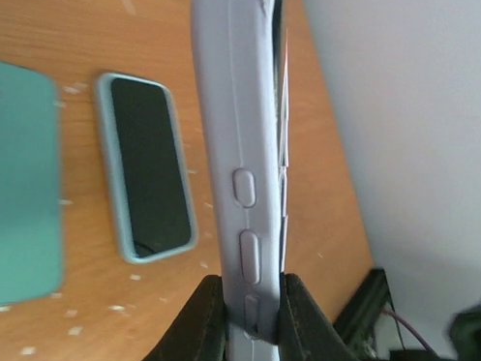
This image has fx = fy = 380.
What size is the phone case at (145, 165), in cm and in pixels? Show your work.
True size ≈ 15.3 cm
Endpoints: (131, 76), (161, 259)
Size in the image = √((161 − 131)² + (259 − 76)²) = 185 px
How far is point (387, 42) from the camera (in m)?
0.732
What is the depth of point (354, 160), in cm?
78.6
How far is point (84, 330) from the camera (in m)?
0.247
